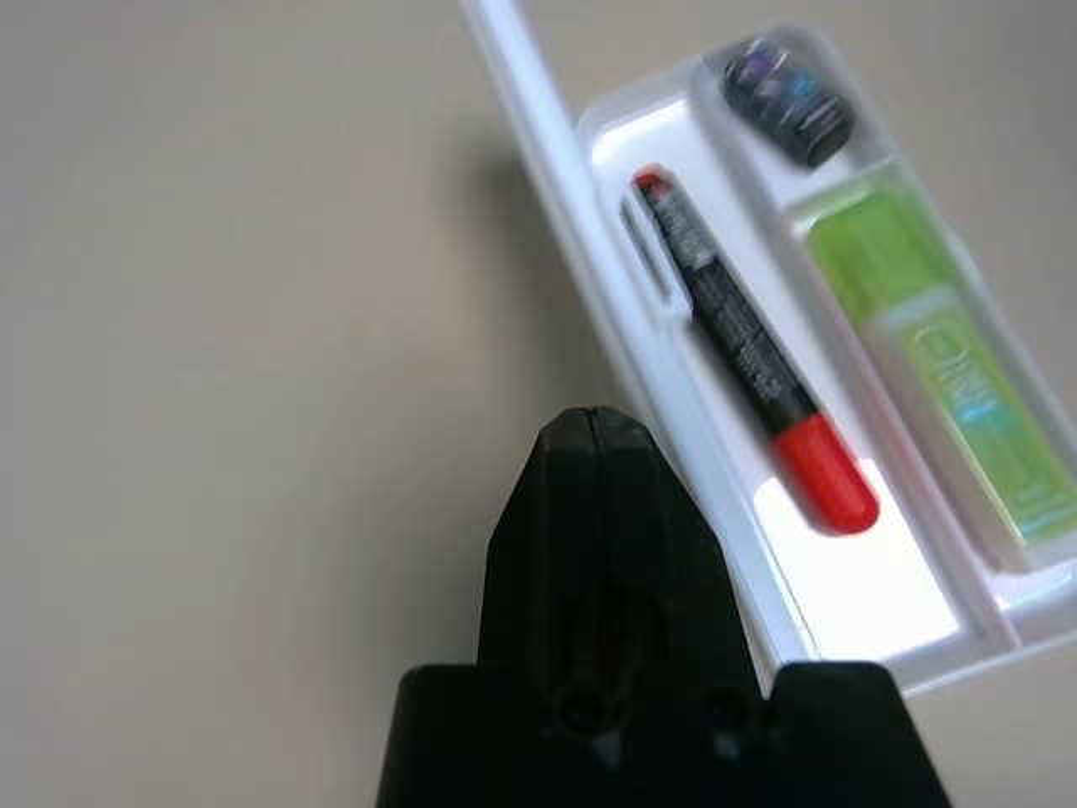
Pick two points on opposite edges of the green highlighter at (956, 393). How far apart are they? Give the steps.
Real size: about 12.1 cm
Opposite edges: (851, 199), (1049, 562)
Size in pixels = sqrt((1049 - 851)^2 + (562 - 199)^2) = 413 px
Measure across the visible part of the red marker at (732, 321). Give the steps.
Real size: about 12.8 cm
Opposite edges: (642, 173), (860, 530)
Size in pixels = sqrt((860 - 642)^2 + (530 - 173)^2) = 418 px
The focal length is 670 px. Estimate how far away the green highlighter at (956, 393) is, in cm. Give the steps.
Depth = focal length * real size / size in pixels = 670 * 12.1 / 413 = 19.6 cm
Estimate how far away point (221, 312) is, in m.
0.243
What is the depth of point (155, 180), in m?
0.264
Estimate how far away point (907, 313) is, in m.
0.202
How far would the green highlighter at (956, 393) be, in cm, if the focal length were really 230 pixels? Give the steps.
Depth = focal length * real size / size in pixels = 230 * 12.1 / 413 = 6.7 cm
